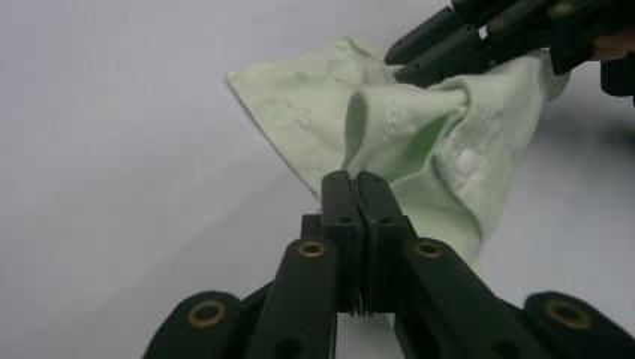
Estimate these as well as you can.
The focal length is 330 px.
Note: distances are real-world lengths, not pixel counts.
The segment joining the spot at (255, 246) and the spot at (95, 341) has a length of 6.1cm.
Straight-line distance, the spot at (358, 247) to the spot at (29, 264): 12.0cm.
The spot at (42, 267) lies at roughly 11.6cm from the camera.
